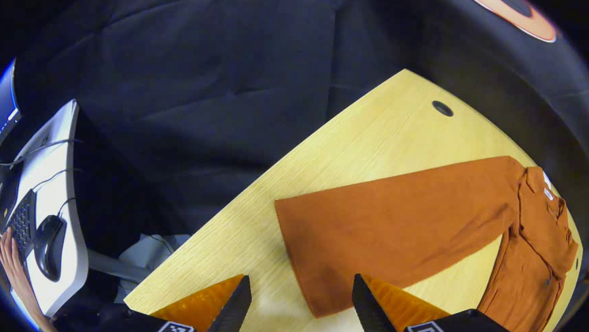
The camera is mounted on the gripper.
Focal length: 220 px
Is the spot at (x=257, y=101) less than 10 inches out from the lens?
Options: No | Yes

No

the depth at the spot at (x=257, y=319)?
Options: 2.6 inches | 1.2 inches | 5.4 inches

5.4 inches

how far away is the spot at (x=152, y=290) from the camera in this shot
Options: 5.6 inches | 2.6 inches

5.6 inches

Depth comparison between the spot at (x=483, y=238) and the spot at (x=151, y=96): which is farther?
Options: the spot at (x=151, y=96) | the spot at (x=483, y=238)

the spot at (x=151, y=96)

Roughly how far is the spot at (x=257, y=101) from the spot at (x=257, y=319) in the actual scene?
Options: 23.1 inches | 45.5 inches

23.1 inches

